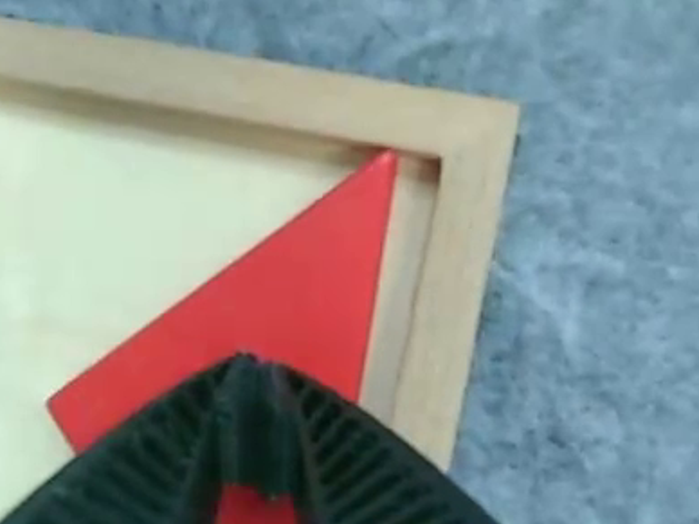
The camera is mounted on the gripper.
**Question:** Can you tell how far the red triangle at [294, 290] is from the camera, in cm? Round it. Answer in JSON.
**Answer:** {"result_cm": 12}

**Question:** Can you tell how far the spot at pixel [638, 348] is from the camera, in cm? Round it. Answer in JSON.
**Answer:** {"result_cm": 12}

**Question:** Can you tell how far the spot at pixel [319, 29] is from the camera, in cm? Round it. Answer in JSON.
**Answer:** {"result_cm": 13}

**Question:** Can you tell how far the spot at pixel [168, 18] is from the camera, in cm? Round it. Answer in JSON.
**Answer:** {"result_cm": 13}

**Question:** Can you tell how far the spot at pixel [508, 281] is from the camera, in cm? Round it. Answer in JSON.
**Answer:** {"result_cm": 13}

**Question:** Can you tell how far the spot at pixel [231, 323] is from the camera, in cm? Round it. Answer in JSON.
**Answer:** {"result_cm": 12}

